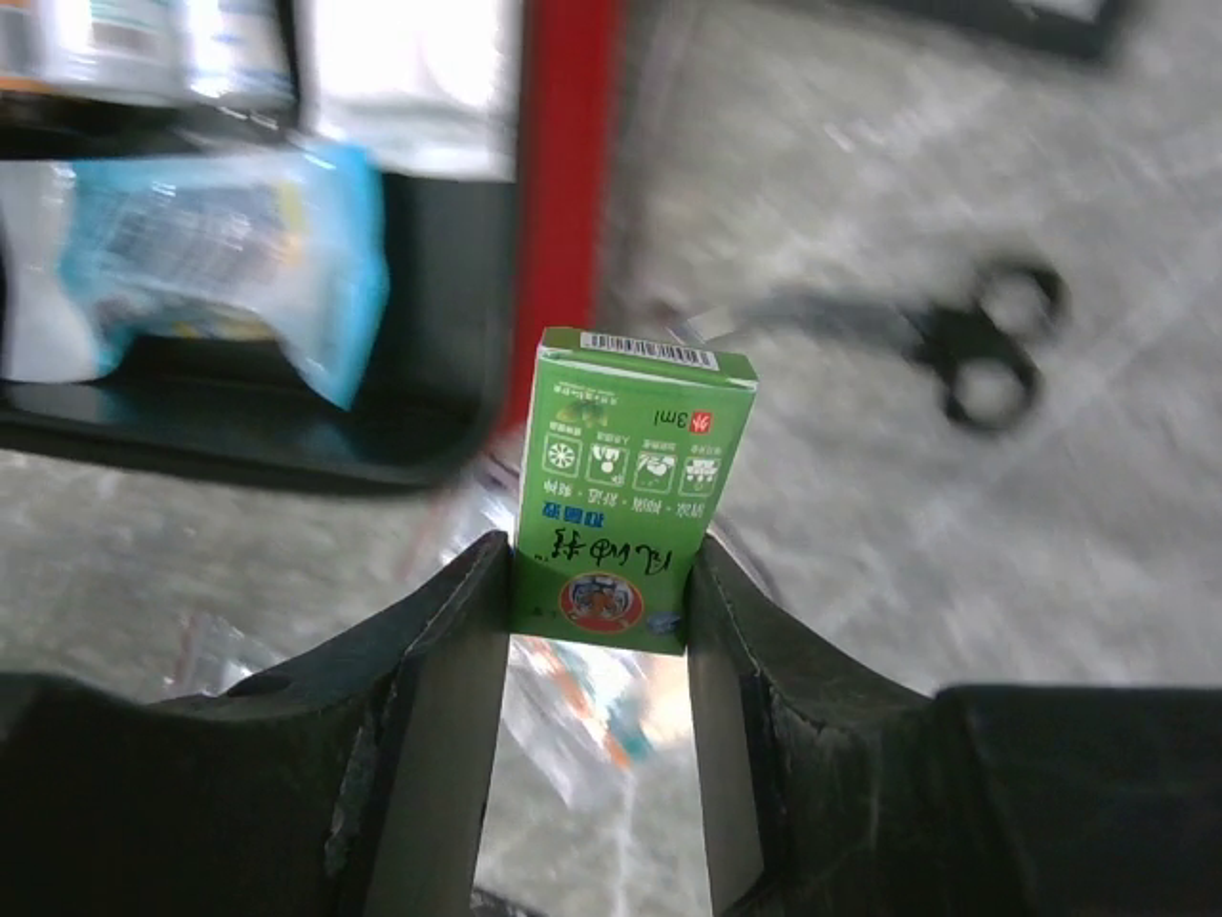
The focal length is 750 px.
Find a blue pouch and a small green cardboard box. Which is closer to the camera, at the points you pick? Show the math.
Blue pouch: at (239, 247), depth ~ 28.3 cm
Small green cardboard box: at (638, 421), depth ~ 11.9 cm
Compare the depths: 11.9 < 28.3
Answer: small green cardboard box
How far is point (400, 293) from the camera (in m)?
0.290
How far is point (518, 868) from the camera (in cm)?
34.9
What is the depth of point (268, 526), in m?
0.338
